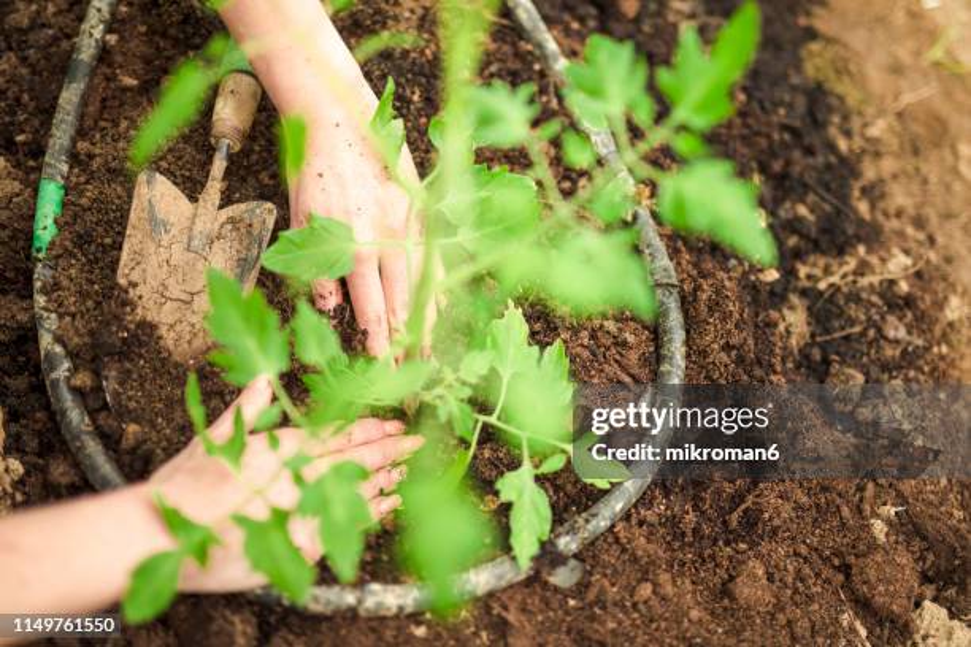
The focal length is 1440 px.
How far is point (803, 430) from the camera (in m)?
1.113
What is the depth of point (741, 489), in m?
1.078
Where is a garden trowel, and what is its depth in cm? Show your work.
Location: (194, 233)
Edges: (162, 341), (248, 75)
Span in pixels = sqrt((248 - 162)^2 + (341 - 75)^2) = 280 px
Physical span: about 20.0 cm
Depth = focal length * physical span / span in pixels = 1440 * 20.0 / 280 = 102.9 cm
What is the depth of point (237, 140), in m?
1.079
